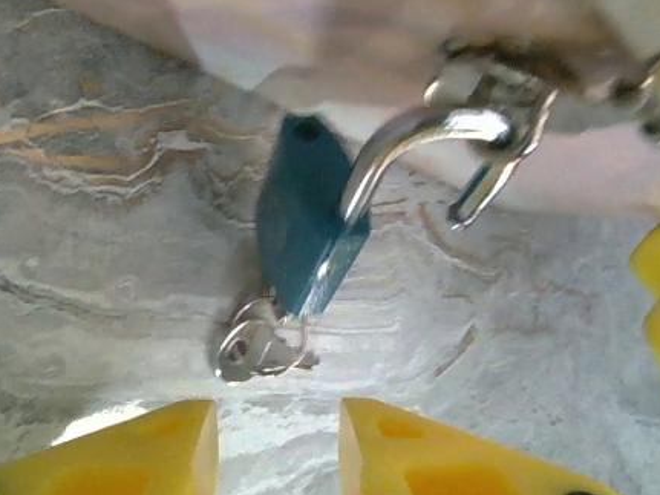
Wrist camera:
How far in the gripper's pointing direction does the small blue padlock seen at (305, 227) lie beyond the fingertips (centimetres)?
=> Counting only the direction the gripper points, the small blue padlock seen at (305, 227) is ahead of the jaw tips by 1.3 cm.
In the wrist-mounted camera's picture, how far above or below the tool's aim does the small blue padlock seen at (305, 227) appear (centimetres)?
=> The up/down move of the end effector in its own frame that lines it up with the small blue padlock seen at (305, 227) is 2.9 cm up.
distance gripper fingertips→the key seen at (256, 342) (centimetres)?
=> The separation between the fingertips and the key seen at (256, 342) measures 3.2 cm.
